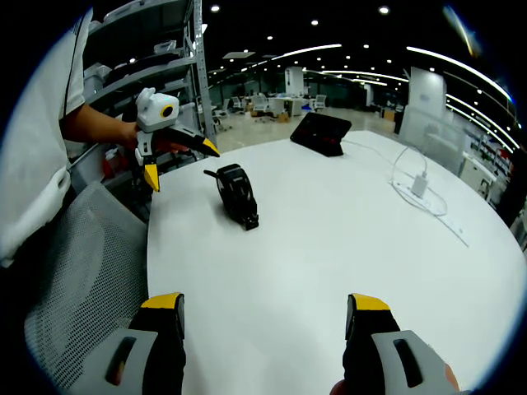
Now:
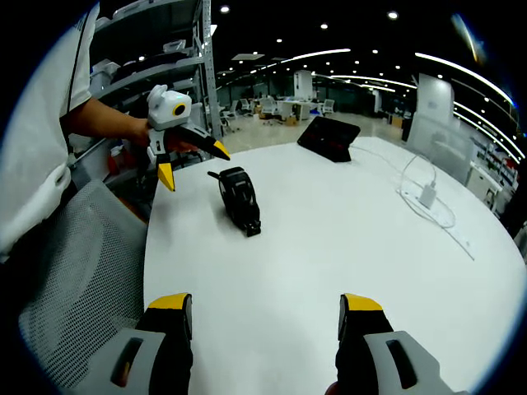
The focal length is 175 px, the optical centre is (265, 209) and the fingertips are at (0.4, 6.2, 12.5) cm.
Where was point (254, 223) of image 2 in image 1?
[252, 217]
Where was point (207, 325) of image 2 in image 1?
[205, 324]
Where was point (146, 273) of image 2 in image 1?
[151, 272]
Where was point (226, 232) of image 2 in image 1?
[224, 227]
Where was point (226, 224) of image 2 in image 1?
[225, 219]
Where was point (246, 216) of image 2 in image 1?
[244, 211]
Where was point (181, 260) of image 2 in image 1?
[184, 256]
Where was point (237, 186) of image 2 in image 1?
[235, 182]
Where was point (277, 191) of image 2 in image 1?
[273, 186]
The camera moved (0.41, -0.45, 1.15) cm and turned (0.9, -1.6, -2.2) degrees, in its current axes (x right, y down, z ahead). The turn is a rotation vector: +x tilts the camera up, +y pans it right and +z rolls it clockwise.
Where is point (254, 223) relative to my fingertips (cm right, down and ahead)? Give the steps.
Same point in image 1: (252, 217)
Lens distortion: small
Without the rotation = (252, 217) rotated by (-0.9, 1.6, 2.2) degrees = (257, 219)
Disparity in y = 219 − 223 = -4 px, too small to triangulate
Estimated depth ≈ 27.5 cm
Right of the camera = (x − centre x) × depth ÷ focal length = (254 − 265) × 27.5 ÷ 175 = -1.7 cm
Down from the camera = (y − centre y) × depth ÷ focal length = (223 − 209) × 27.5 ÷ 175 = 2.2 cm
From the fingertips = (right, down, depth) − fingertips = (-1.7, 2.2, 27.5) − (0.4, 6.2, 12.5) = (-2.1, -4.0, 15.0) cm
Between the fingers? no
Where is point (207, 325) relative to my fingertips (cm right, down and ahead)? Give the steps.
Same point in image 1: (205, 324)
Lens distortion: too large to triangulate
Estimated depth ≈ 16.0 cm
Right of the camera ≈ -6.7 cm
Down from the camera ≈ 13.3 cm
From the fingertips = (right, down, depth) − fingertips = (-6.7, 13.3, 16.0) − (0.4, 6.2, 12.5) = (-7.1, 7.1, 3.5) cm
Between the fingers? no
